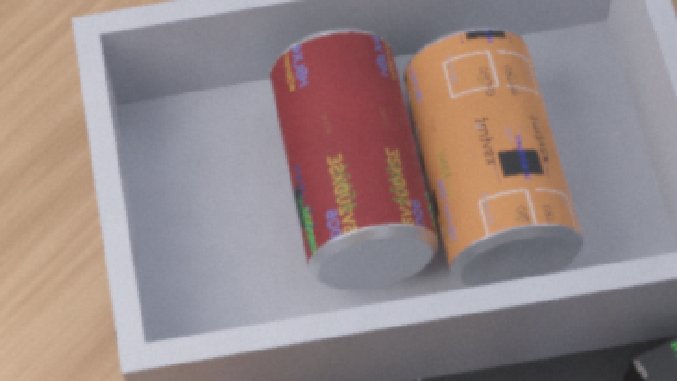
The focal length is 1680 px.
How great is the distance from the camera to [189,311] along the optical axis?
2.840ft

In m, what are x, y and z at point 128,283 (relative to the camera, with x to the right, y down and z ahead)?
(-0.100, 0.044, 0.794)

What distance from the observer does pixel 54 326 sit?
866mm

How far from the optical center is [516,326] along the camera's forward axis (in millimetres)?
812

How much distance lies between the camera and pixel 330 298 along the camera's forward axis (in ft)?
2.850

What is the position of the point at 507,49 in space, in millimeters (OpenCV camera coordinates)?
(85, -72, 866)

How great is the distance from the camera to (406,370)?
0.837 meters

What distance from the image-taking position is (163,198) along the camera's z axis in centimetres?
89.6

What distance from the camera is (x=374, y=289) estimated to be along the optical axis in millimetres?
871

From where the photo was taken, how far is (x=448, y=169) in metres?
0.842

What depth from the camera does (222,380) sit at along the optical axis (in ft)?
2.636
